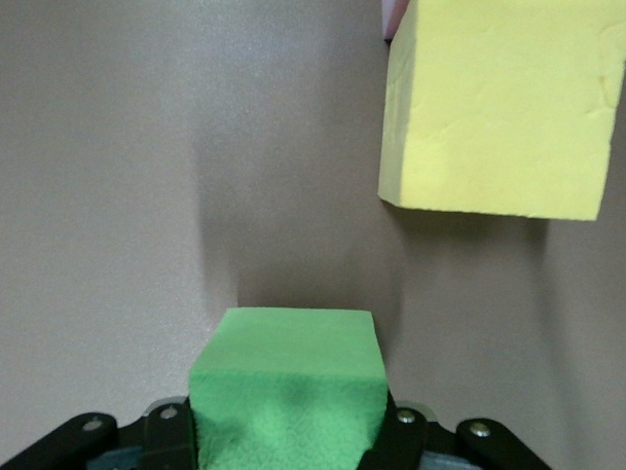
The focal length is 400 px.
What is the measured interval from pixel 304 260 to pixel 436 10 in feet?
0.346

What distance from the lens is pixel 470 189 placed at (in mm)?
113

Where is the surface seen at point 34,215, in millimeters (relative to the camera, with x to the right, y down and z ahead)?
(-121, -8, 173)

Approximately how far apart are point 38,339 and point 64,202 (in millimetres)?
64

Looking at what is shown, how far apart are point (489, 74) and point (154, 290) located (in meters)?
0.153

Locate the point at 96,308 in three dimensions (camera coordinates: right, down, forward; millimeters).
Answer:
(-97, 33, 178)

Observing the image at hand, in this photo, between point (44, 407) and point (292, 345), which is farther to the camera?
point (44, 407)

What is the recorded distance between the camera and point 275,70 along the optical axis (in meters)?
0.165

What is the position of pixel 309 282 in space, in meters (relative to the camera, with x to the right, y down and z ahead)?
(-0.001, 0.021, 0.176)

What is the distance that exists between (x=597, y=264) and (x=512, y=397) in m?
0.072

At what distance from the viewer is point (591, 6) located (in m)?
0.106

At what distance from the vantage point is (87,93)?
0.167m

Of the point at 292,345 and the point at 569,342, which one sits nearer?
the point at 292,345

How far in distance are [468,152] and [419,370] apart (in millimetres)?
110

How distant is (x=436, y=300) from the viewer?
0.579 feet

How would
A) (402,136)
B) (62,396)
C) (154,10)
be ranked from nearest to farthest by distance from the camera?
(402,136) → (154,10) → (62,396)

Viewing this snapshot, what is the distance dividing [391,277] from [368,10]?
0.111m

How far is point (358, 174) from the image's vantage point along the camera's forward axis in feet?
0.558

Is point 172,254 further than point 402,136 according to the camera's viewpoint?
Yes

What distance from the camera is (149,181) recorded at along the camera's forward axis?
171mm

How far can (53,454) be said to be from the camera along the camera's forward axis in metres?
0.096

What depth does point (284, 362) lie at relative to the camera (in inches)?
4.60

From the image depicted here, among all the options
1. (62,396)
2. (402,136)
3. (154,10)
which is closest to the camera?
(402,136)
